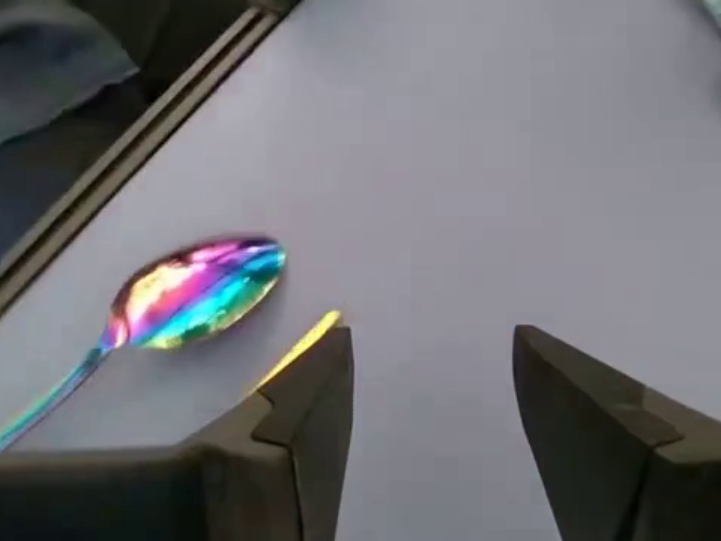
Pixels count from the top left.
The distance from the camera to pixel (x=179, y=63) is 601 millimeters.
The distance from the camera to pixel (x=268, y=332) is 194 millimeters.
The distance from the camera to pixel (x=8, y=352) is 207 millimeters.
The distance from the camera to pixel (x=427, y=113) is 230 millimeters.
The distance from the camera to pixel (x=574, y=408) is 76 millimeters.
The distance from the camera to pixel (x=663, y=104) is 214 millimeters.
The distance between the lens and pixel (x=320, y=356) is 88 millimeters.
